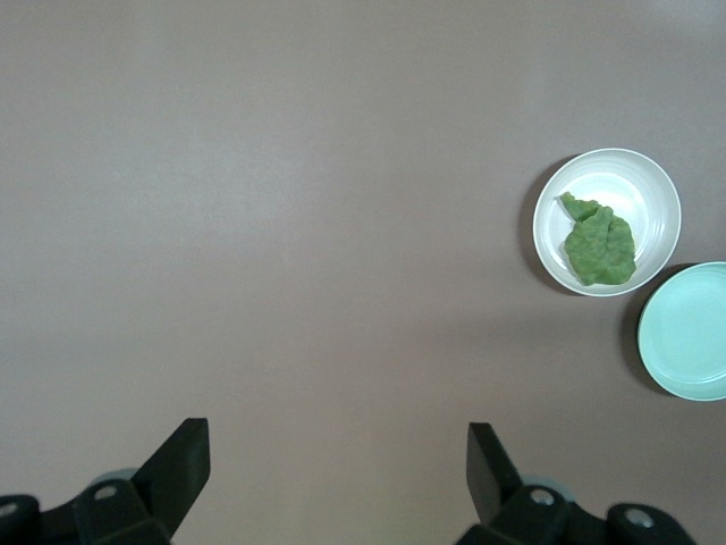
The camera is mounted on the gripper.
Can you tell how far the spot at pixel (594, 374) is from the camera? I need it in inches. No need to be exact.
25 inches
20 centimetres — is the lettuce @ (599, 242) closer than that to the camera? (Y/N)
N
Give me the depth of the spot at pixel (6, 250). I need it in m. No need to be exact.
0.62 metres
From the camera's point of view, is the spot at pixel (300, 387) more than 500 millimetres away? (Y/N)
Y
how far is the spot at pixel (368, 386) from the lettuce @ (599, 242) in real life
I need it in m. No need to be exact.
0.38 metres
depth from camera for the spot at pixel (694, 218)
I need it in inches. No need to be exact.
24 inches
